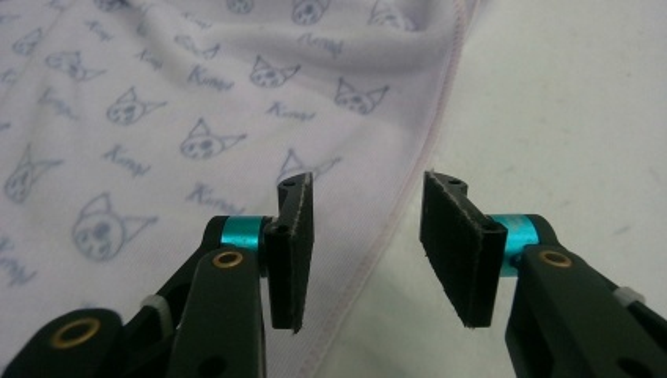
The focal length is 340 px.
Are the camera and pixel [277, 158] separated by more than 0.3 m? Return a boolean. false
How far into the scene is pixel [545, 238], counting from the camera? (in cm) about 7.4 cm
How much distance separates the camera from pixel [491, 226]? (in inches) about 2.8 in
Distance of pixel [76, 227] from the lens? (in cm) about 14.1 cm
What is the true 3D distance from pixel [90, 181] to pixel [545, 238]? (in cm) about 17.7 cm
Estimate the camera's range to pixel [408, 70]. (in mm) about 203 mm
